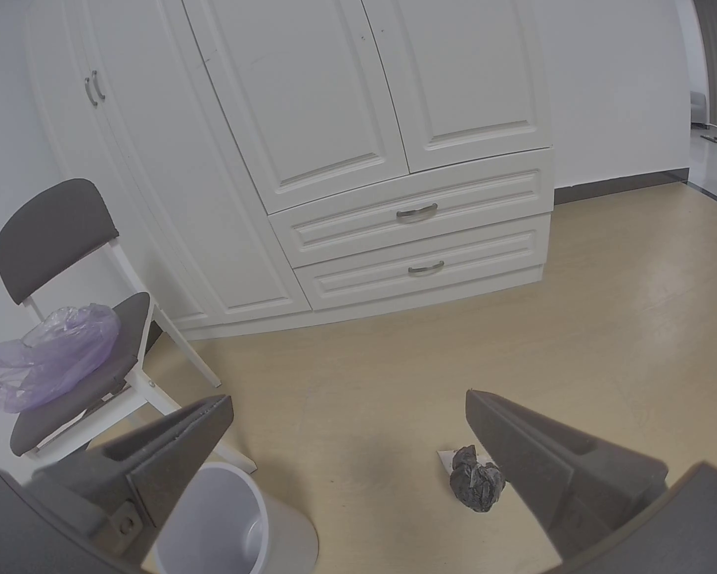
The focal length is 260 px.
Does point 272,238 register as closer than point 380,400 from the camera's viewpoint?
No

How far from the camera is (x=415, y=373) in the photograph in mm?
674

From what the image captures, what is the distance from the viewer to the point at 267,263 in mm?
773

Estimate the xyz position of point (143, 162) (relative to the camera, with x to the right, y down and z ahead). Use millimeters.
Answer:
(-646, -366, 567)

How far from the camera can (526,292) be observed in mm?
766

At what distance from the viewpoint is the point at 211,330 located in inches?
39.24

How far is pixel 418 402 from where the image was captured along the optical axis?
23.76 inches

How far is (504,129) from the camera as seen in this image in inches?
20.10

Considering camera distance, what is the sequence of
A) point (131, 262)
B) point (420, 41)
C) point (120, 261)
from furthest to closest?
point (131, 262) > point (120, 261) > point (420, 41)

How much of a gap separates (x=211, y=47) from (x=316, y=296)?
2.540ft

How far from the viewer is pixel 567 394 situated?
481 mm

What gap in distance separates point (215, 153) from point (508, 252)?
2.882 feet

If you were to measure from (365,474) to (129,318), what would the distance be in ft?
1.993

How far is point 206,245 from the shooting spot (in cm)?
73.9

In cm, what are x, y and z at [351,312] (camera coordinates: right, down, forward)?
(-2.2, 9.1, 89.7)

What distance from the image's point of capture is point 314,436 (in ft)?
1.957

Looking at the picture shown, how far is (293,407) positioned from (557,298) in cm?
86.8

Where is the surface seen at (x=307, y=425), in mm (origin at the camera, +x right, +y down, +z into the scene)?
(-131, 366, 626)

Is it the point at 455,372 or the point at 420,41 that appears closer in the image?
the point at 420,41

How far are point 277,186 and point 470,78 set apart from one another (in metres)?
0.541

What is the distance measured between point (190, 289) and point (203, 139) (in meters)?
0.560

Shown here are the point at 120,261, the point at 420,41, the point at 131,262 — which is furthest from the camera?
the point at 131,262

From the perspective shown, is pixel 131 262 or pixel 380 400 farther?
pixel 131 262
